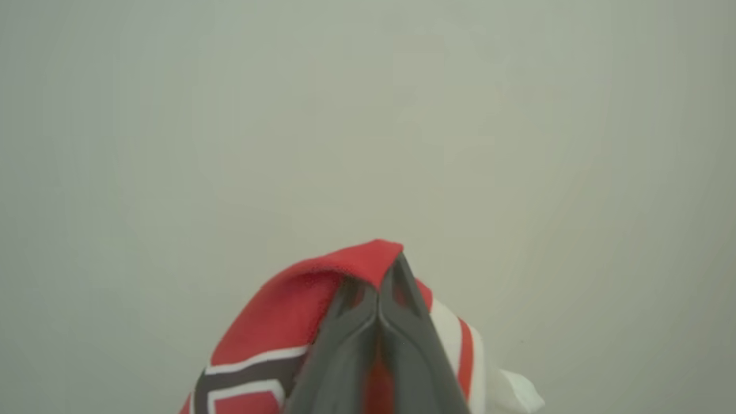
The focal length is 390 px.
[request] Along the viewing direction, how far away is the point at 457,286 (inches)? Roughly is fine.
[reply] 21
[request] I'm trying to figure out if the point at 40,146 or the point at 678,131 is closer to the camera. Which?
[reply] point at 678,131
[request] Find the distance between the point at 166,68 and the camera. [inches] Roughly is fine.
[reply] 22
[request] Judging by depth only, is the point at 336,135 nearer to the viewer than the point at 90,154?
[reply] Yes.
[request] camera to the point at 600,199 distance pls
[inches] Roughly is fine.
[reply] 19
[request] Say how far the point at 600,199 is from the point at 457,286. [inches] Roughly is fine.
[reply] 9
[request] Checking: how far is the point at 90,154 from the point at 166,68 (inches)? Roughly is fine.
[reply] 7
